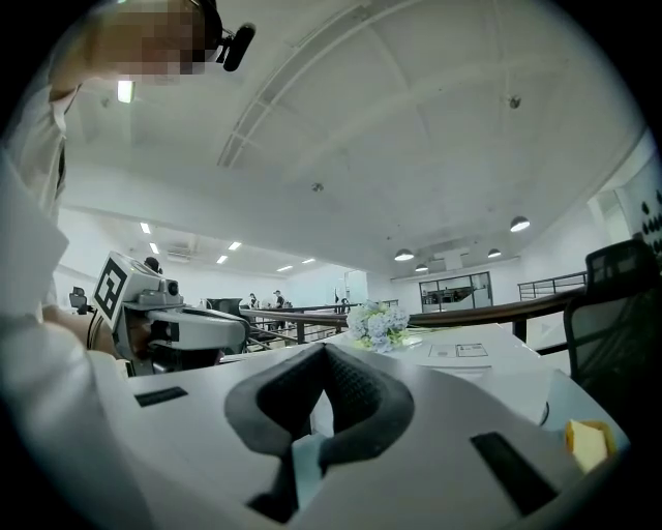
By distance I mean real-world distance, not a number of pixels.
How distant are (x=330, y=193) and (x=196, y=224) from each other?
8.472 ft

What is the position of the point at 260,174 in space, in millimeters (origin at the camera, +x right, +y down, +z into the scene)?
(-1292, -1662, 2507)

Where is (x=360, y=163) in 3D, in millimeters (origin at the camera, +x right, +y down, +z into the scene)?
(547, -1850, 2529)

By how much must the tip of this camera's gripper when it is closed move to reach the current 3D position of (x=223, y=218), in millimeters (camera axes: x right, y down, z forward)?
(-1727, -799, 2106)

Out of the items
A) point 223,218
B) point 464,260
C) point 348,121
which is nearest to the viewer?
point 348,121

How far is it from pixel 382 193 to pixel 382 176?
17.13 inches

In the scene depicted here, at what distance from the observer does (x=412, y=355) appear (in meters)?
0.216

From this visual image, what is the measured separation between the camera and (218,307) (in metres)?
1.191

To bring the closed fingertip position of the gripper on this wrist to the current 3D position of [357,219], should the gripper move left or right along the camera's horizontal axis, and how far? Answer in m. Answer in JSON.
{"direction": "right", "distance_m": 0.715}

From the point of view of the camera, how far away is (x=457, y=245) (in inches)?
182.19

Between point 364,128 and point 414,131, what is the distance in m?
0.829

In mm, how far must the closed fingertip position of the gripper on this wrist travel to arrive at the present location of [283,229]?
3049

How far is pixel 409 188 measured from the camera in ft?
9.923

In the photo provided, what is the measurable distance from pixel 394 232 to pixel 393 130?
9.583 ft

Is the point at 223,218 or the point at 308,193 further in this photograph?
the point at 308,193

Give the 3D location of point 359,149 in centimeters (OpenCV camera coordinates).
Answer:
(49.1, -194.7, 227.5)

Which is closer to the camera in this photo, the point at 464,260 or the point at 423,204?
the point at 423,204

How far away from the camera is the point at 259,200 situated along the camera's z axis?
8.413 feet

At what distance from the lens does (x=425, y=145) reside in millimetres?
2086

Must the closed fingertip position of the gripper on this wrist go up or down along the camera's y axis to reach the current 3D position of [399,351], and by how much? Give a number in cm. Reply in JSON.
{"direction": "down", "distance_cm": 9.6}

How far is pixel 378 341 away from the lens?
0.853ft

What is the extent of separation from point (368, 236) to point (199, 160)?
4.279 m

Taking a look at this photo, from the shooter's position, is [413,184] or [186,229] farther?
[413,184]

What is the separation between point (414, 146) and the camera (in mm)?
2142

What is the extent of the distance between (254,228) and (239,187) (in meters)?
0.762

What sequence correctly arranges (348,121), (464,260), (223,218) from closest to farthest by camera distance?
(348,121) < (223,218) < (464,260)

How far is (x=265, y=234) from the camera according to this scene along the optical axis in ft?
8.874
